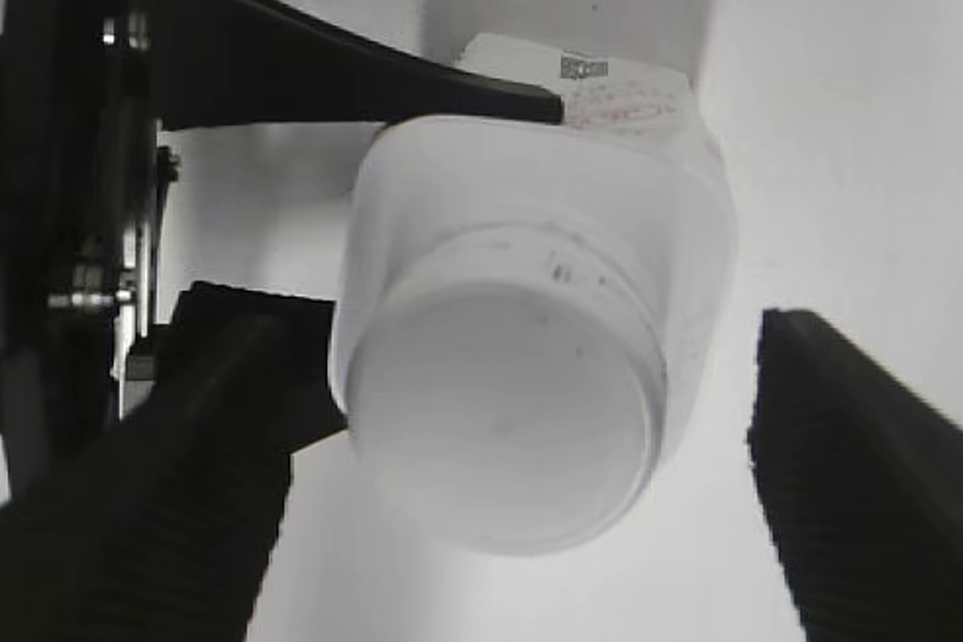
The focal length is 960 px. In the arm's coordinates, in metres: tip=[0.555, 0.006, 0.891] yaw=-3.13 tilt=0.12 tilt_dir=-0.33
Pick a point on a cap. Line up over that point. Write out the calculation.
Cap: pixel (501, 427)
Spot straight below the gripper: (525, 386)
Gap right in the picture ~ -0.002 m
Gap up in the picture ~ 0.001 m
Picture right, in the arm's axes = (cos(yaw), sin(yaw)) = (cos(-3.13), sin(-3.13)) = (-1.000, -0.012)
Picture up, in the arm's axes = (-sin(yaw), cos(yaw)) = (0.012, -1.000)
Move = gap right * picture right + gap up * picture up = -0.002 * (-1.000, -0.012) + 0.001 * (0.012, -1.000) = (0.002, -0.001) m
Goal = tip + move = (0.555, 0.006) + (0.002, -0.001) = (0.557, 0.005) m
Distance to move = sqrt(0.002**2 + (-0.001)**2) = 0.002 m
Lined up before the move (within 0.02 m)? 0.002 < 0.02, so yes
